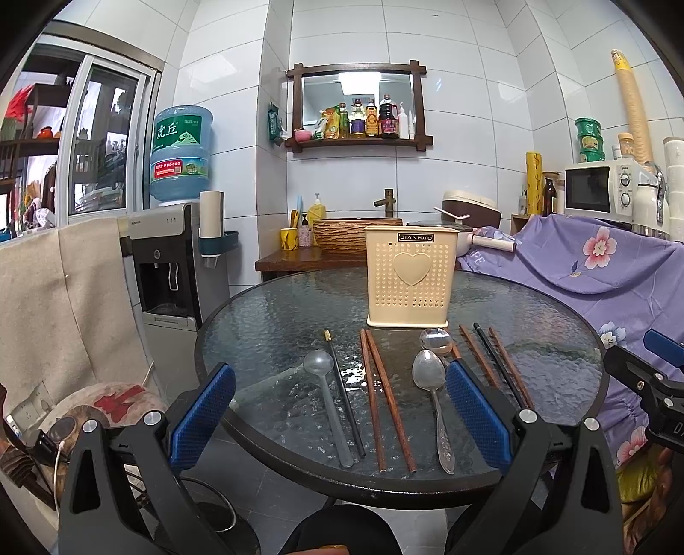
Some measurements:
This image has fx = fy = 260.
**Question:** Teleop here, how wide is the cream perforated utensil holder seen at (410, 278) so I can set the jaws?
**Answer:** Roughly 13.0 cm.

**Question:** Which is the far one, the wooden-handled spoon seen at (435, 341) or the long metal spoon seen at (434, 405)?
**Answer:** The wooden-handled spoon.

**Question:** Who's closer to the camera, the cream perforated utensil holder seen at (410, 278) or the single black chopstick seen at (344, 392)?
**Answer:** The single black chopstick.

